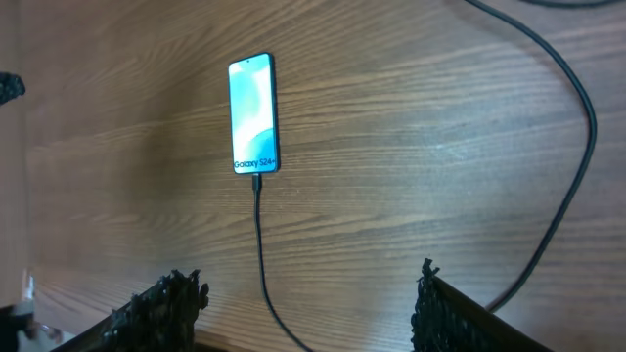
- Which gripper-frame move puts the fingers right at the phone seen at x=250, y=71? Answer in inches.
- left 3.3 inches, then up 0.8 inches, then forward 14.7 inches
